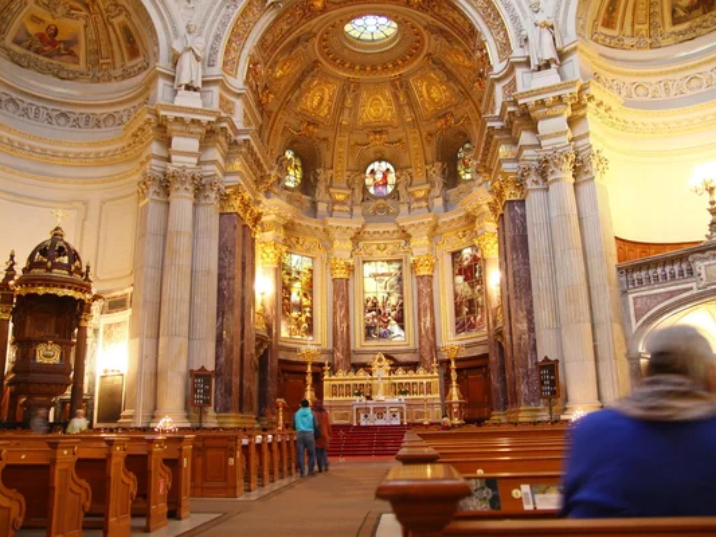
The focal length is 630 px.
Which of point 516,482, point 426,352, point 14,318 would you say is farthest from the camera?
point 426,352

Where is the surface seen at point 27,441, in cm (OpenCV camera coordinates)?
(-348, 182, 664)

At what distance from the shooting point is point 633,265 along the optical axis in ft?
47.8

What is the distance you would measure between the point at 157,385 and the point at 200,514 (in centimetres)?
826

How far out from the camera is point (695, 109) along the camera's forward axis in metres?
16.7

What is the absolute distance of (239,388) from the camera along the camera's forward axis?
55.6 feet

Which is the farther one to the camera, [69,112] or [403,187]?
[403,187]

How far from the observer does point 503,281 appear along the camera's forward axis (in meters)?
18.2

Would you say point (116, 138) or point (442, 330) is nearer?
point (116, 138)

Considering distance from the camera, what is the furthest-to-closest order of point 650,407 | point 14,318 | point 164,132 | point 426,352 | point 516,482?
point 426,352
point 164,132
point 14,318
point 516,482
point 650,407

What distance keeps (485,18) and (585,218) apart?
281 inches

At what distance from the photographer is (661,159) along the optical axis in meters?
16.9

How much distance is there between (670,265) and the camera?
14.0 meters

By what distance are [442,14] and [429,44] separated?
327 centimetres

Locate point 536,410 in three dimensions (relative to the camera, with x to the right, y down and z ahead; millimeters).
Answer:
(4232, 3358, 14983)

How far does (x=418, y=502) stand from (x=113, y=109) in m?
19.5

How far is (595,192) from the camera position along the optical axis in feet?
50.5

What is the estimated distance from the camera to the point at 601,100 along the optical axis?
16.3m

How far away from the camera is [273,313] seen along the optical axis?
76.1 feet

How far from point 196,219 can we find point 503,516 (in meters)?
14.9

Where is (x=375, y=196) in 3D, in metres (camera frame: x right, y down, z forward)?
(0.76, -3.12, 27.44)

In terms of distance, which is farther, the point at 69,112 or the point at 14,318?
the point at 69,112

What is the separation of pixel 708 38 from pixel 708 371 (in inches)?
726
